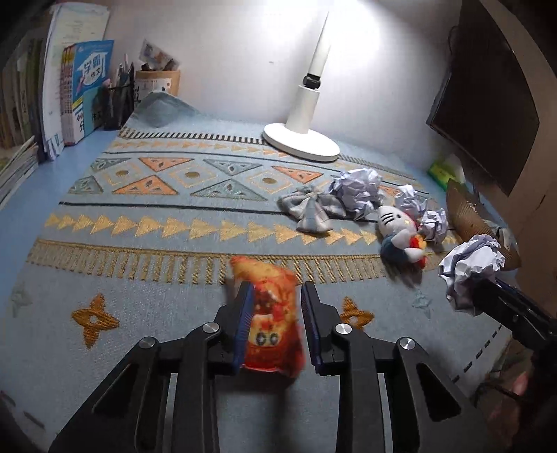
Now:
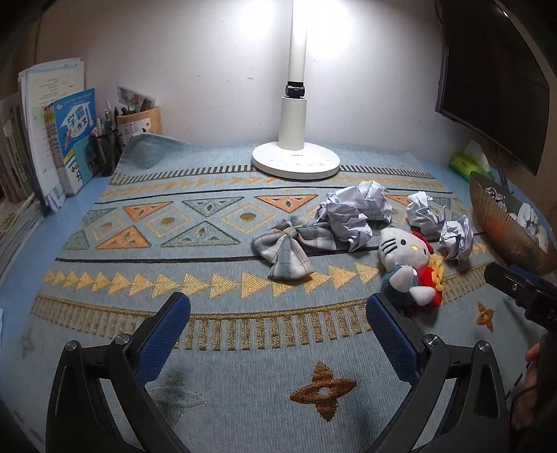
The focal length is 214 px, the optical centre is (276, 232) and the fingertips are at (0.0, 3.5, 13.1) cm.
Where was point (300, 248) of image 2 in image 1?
[321, 209]
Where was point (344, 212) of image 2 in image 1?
[355, 187]
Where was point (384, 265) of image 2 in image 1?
[382, 232]
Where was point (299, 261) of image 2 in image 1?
[321, 219]
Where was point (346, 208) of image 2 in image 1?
[357, 184]
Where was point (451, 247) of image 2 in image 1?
[430, 230]
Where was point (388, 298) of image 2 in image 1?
[388, 255]
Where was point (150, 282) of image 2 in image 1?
[185, 226]
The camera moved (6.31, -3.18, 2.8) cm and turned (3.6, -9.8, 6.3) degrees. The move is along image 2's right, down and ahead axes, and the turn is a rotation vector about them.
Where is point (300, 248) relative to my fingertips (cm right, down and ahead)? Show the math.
Match in image 1: (321, 209)
Lens distortion: small
With the camera's turn undone = (321, 209) rotated by (-3.6, 9.8, -6.3) degrees = (358, 215)
Parallax in x = 358 - 300 = 58 px
Pixels from centre = 358 - 276 = 82 px
Depth = (focal length × move right - pixels from centre × move ahead) / parallax = (214 × 6.31 - 82 × 2.8) / 58 = (1350.34 - 229.6) / 58 = 1120.74 / 58 = 19.3 cm
Right of the camera = (x - centre x) × depth / focal length = (300 - 276) × 19.3 / 214 = 2.2 cm
Down from the camera = (y - centre y) × depth / focal length = (248 - 232) × 19.3 / 214 = 1.4 cm
From the fingertips = (right, down, depth) - fingertips = (2.2, 1.4, 19.3) - (0.0, 3.5, 13.1) = (2.2, -2.1, 6.2) cm
If I closed now, would that point be between the fingertips? no
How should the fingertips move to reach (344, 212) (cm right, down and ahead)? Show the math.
Match in image 1: (355, 187)
Lens distortion: too large to triangulate
Estimated depth ≈ 19.1 cm
Right of the camera ≈ 6.3 cm
Down from the camera ≈ -1.8 cm
From the fingertips = (right, down, depth) - fingertips = (6.3, -1.8, 19.1) - (0.0, 3.5, 13.1) = (6.3, -5.3, 6.0) cm
If I closed now, would that point be between the fingertips? no
